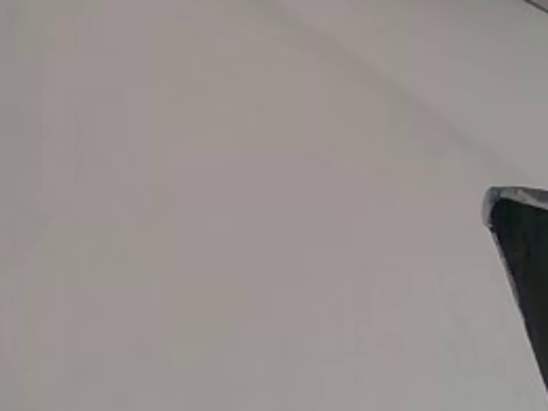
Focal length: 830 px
Tell me the distance from the viewpoint to the spot at (326, 219). Reply in plain English.
Answer: The spot at (326, 219) sits about 20.4 cm away.
Guess how far the spot at (269, 347) is from the lens. Reply in plain English.
Answer: Roughly 18.6 cm.
Give the depth of the spot at (341, 365) relative to the camera. Reply in plain English.
Answer: That's 18.3 cm.
In terms of distance to the camera, which is greater: the spot at (139, 34) or the spot at (116, 311)? Reply in plain English.
Answer: The spot at (139, 34) is more distant.
What distance is there between the spot at (40, 217) and the spot at (269, 347)? Reply in plain English.
Answer: approx 6.6 cm
Give me the range from the camera to the spot at (389, 147). Reply in plain English.
Answer: Roughly 21.6 cm.
How far is it from the spot at (389, 147) over to the spot at (139, 34)? Reply in plain English.
Answer: That's roughly 8.2 cm.
Measure the spot at (326, 219) to the spot at (116, 311), straight line. Reply in plain English.
Answer: They're about 5.5 cm apart.
